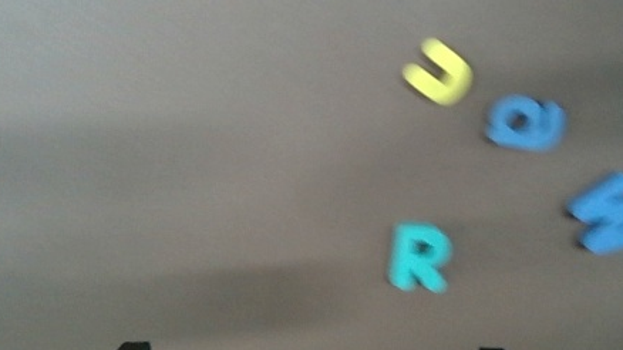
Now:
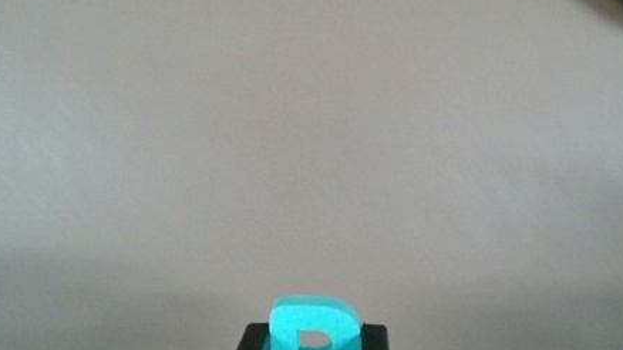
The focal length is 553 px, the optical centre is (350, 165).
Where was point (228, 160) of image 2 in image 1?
out of view
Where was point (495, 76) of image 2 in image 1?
out of view
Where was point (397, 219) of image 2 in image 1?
out of view
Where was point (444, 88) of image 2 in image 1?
out of view
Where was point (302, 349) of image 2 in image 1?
moved
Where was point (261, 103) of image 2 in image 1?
out of view
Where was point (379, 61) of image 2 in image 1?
out of view
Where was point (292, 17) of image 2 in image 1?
out of view
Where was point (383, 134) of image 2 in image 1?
out of view
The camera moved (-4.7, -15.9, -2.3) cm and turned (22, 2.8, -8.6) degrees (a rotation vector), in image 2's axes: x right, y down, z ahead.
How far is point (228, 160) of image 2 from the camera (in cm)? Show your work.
Same point in image 1: out of view, so can't triangulate
Depth ~ 29.4 cm
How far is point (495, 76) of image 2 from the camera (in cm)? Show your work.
Same point in image 1: out of view, so can't triangulate
Depth ~ 31.3 cm
